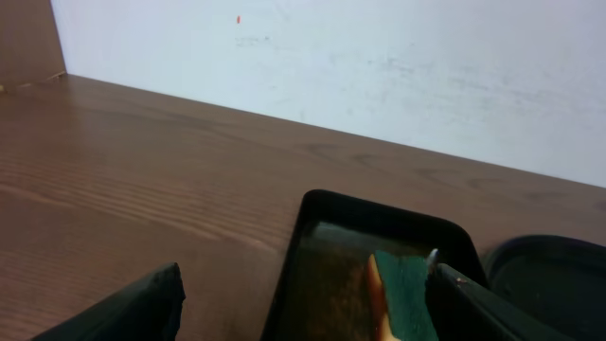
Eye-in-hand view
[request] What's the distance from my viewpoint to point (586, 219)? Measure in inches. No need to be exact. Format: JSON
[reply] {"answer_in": 19}
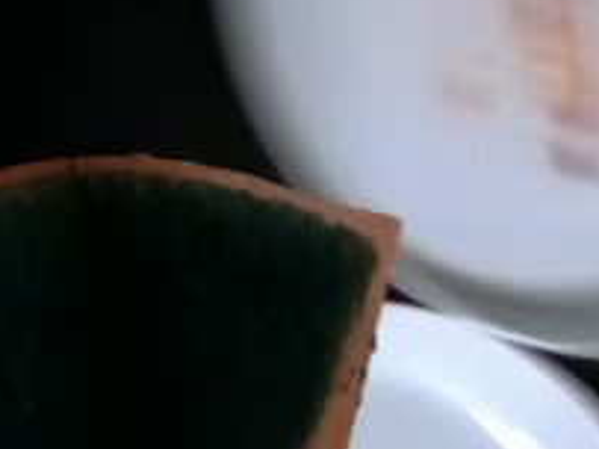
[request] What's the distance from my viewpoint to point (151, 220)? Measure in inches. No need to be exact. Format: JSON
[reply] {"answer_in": 4}
